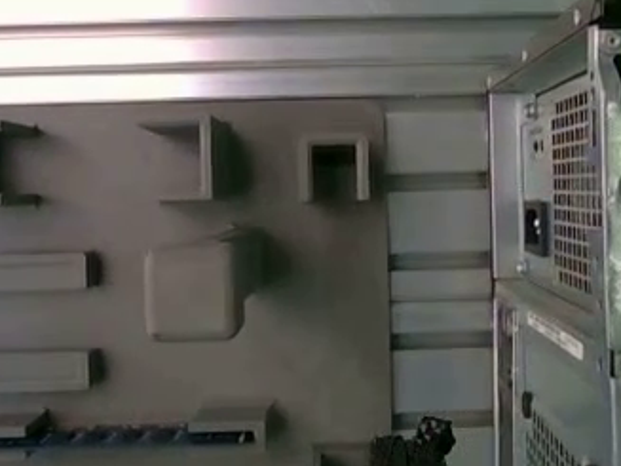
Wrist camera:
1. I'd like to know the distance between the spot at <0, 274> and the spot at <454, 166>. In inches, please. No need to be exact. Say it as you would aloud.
Nine inches
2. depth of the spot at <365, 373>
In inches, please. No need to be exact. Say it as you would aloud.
Fifteen inches
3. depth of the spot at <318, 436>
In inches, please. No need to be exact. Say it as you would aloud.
Fifteen inches
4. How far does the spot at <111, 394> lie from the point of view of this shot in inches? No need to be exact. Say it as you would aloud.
Fifteen inches
